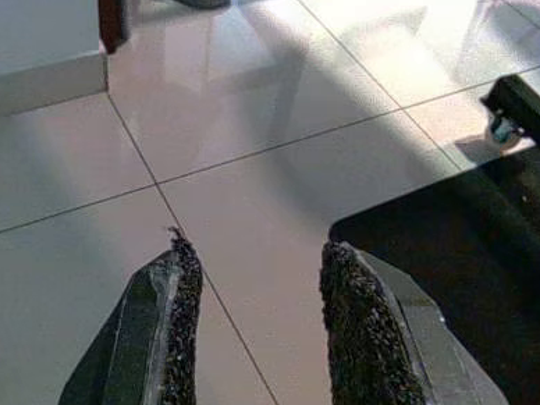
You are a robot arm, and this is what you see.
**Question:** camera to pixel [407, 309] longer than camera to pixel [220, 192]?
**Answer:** no

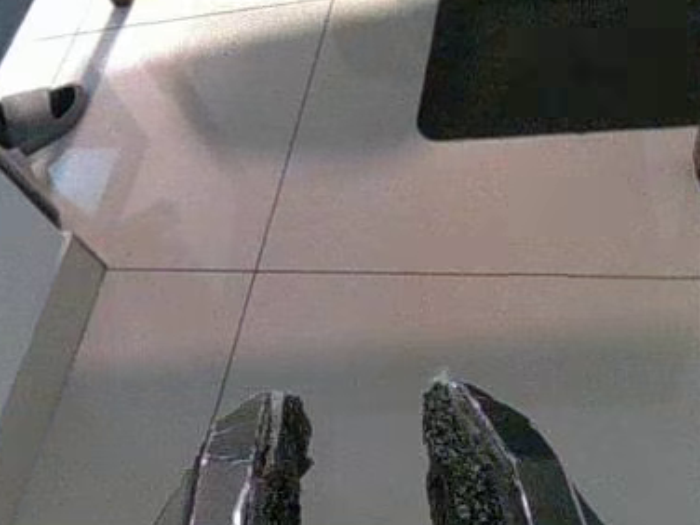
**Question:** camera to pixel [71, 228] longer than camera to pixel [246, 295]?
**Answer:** yes

